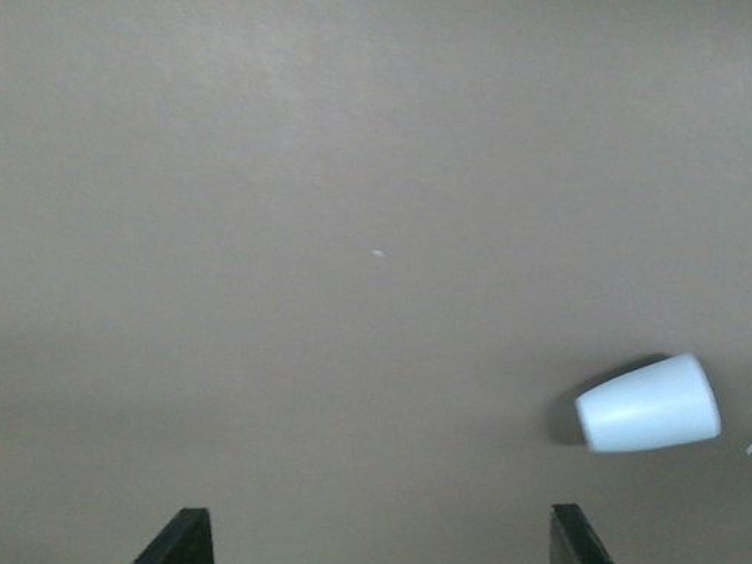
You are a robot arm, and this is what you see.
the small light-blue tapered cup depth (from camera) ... 495 millimeters
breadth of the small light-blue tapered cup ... 68 millimeters
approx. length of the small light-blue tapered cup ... 110 millimeters
